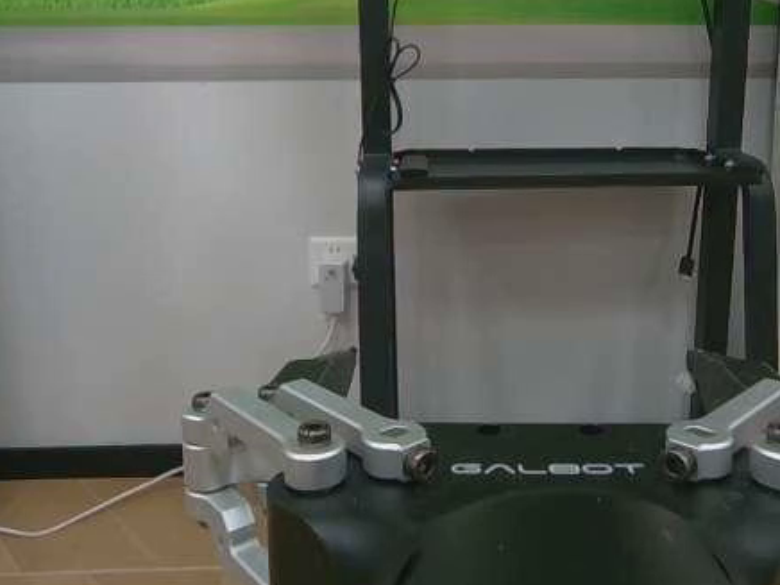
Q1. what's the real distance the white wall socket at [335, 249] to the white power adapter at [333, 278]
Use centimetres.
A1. 4.8 cm.

